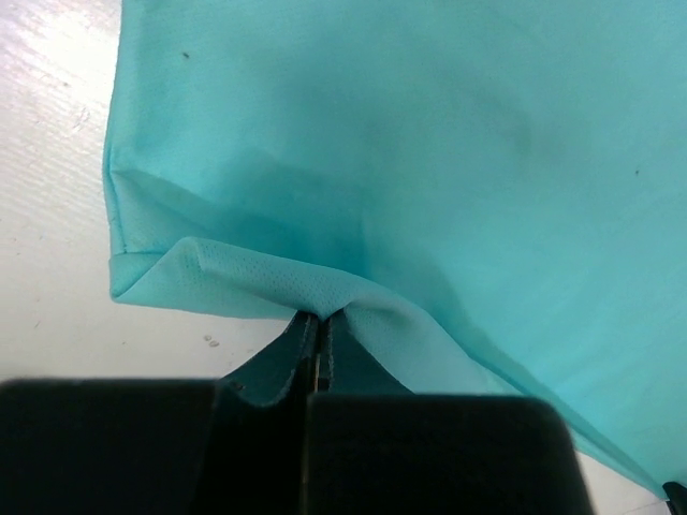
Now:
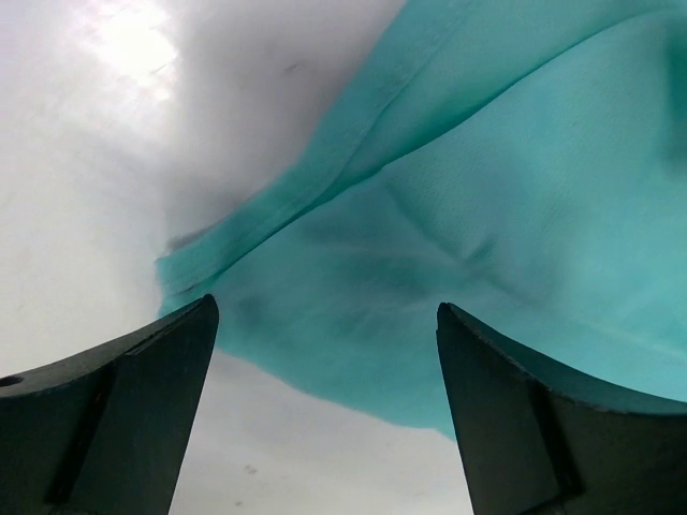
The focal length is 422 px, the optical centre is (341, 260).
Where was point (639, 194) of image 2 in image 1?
out of view
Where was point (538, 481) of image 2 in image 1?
on the gripper
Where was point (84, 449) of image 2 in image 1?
on the gripper
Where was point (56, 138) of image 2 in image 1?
out of view
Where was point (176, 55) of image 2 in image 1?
out of view
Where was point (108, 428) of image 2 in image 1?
on the gripper
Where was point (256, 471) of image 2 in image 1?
[218, 343]
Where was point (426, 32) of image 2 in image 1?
out of view
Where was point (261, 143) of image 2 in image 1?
out of view
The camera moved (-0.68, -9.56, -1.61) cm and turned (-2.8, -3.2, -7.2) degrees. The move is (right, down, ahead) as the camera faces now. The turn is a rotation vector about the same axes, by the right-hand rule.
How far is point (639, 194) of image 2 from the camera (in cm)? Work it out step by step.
Match in image 1: out of view, so can't triangulate
Estimated depth ≈ 14.8 cm
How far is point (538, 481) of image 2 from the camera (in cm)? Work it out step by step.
Match in image 1: it moves with the camera, so can't triangulate
Estimated depth ≈ 7.2 cm
